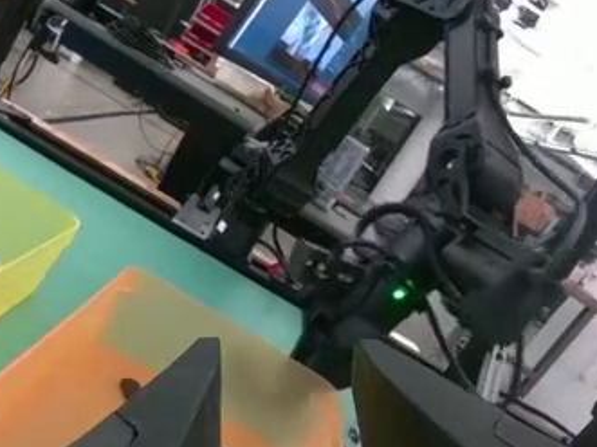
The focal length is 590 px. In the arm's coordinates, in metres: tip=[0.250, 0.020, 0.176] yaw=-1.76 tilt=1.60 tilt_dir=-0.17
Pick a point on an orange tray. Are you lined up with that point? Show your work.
Orange tray: at (45, 410)
Where the gripper would land if lowered straight down: below the picture
Gap right in the picture ≈ -0.036 m
Gap up in the picture ≈ 0.222 m
Picture right, in the arm's axes = (cos(yaw), sin(yaw)) = (cos(-1.76), sin(-1.76)) = (-0.188, -0.982)
Picture up, in the arm's axes = (-sin(yaw), cos(yaw)) = (0.982, -0.188)
Move = gap right * picture right + gap up * picture up = -0.036 * (-0.188, -0.982) + 0.222 * (0.982, -0.188) = (0.225, -0.006) m
New position = tip + move = (0.250, 0.020) + (0.225, -0.006) = (0.475, 0.014) m
Length of the move = sqrt(0.225^2 + (-0.006)^2) = 0.225 m
Lined up (within 0.02 m)? 0.225 >= 0.02, so no
